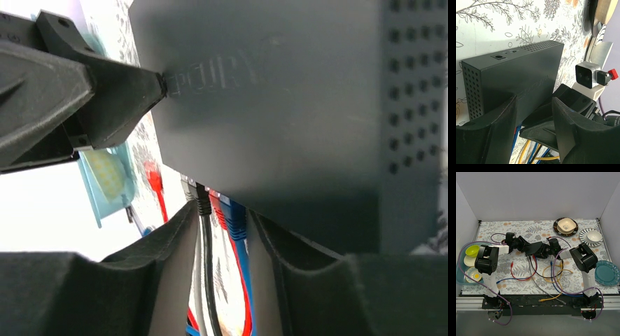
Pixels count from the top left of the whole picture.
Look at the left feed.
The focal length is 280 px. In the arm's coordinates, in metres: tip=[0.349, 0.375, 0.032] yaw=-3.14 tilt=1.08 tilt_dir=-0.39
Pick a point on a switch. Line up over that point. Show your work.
Switch: at (280, 105)
Going straight down, the gripper lands at: (223, 205)
Error right in the picture ≈ 0.049 m
Error up in the picture ≈ 0.071 m
Picture right, in the arm's axes = (cos(yaw), sin(yaw)) = (cos(-3.14), sin(-3.14)) = (-1.000, -0.002)
Picture up, in the arm's axes = (-sin(yaw), cos(yaw)) = (0.002, -1.000)
Move = error right * picture right + error up * picture up = 0.049 * (-1.000, -0.002) + 0.071 * (0.002, -1.000) = (-0.049, -0.071) m
Goal = tip + move = (0.349, 0.375) + (-0.049, -0.071) = (0.300, 0.304) m
Length of the move = sqrt((-0.049)^2 + (-0.071)^2) = 0.086 m
Lined up to begin with (within 0.02 m)? 0.086 >= 0.02, so no
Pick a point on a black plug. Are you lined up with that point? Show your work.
Black plug: at (203, 203)
Going straight down, the gripper lands at: (223, 205)
Error right in the picture ≈ -0.018 m
Error up in the picture ≈ -0.008 m
Picture right, in the arm's axes = (cos(yaw), sin(yaw)) = (cos(-3.14), sin(-3.14)) = (-1.000, -0.002)
Picture up, in the arm's axes = (-sin(yaw), cos(yaw)) = (0.002, -1.000)
Move = error right * picture right + error up * picture up = -0.018 * (-1.000, -0.002) + (-0.008) * (0.002, -1.000) = (0.018, 0.008) m
Goal = tip + move = (0.349, 0.375) + (0.018, 0.008) = (0.367, 0.383) m
Length of the move = sqrt(0.018^2 + 0.008^2) = 0.01970 m
Lined up (within 0.02 m)? 0.01970 < 0.02, so yes
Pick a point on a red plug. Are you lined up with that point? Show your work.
Red plug: at (219, 210)
Going straight down, the gripper lands at: (223, 205)
Error right in the picture ≈ -0.005 m
Error up in the picture ≈ -0.006 m
Picture right, in the arm's axes = (cos(yaw), sin(yaw)) = (cos(-3.14), sin(-3.14)) = (-1.000, -0.002)
Picture up, in the arm's axes = (-sin(yaw), cos(yaw)) = (0.002, -1.000)
Move = error right * picture right + error up * picture up = -0.005 * (-1.000, -0.002) + (-0.006) * (0.002, -1.000) = (0.005, 0.006) m
Goal = tip + move = (0.349, 0.375) + (0.005, 0.006) = (0.354, 0.381) m
Length of the move = sqrt(0.005^2 + 0.006^2) = 0.008 m
Lined up (within 0.02 m)? 0.008 < 0.02, so yes
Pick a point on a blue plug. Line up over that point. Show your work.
Blue plug: at (234, 222)
Going straight down, the gripper lands at: (223, 205)
Error right in the picture ≈ 0.010 m
Error up in the picture ≈ -0.004 m
Picture right, in the arm's axes = (cos(yaw), sin(yaw)) = (cos(-3.14), sin(-3.14)) = (-1.000, -0.002)
Picture up, in the arm's axes = (-sin(yaw), cos(yaw)) = (0.002, -1.000)
Move = error right * picture right + error up * picture up = 0.010 * (-1.000, -0.002) + (-0.004) * (0.002, -1.000) = (-0.010, 0.004) m
Goal = tip + move = (0.349, 0.375) + (-0.010, 0.004) = (0.339, 0.379) m
Length of the move = sqrt((-0.010)^2 + 0.004^2) = 0.011 m
Lined up to begin with (within 0.02 m)? 0.011 < 0.02, so yes
